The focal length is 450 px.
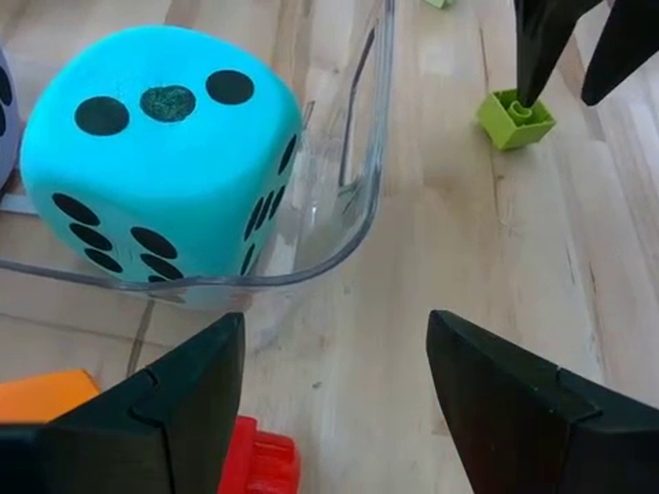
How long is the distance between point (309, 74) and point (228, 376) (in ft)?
0.788

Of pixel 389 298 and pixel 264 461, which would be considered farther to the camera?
pixel 389 298

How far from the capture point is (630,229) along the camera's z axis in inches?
11.01

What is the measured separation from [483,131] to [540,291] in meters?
0.111

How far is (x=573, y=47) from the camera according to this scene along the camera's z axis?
361 millimetres

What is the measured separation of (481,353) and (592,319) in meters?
0.196

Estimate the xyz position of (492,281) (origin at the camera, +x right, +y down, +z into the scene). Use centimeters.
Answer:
(8.5, 1.8, 24.0)

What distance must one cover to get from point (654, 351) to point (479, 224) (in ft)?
0.360

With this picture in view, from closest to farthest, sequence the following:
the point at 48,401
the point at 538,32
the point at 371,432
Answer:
1. the point at 48,401
2. the point at 371,432
3. the point at 538,32

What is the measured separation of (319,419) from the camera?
18.8cm

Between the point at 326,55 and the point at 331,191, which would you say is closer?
the point at 331,191

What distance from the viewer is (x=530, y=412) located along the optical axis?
0.068 meters

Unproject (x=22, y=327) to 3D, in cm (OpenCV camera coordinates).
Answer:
(-13.0, 3.4, 17.8)

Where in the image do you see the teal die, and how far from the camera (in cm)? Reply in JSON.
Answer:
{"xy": [162, 168], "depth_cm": 13.2}

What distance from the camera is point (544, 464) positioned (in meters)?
0.066

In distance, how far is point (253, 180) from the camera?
140 millimetres

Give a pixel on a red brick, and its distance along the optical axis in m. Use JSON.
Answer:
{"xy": [258, 460], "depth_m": 0.152}

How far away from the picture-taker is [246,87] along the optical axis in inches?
6.01

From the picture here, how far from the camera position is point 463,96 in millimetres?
305
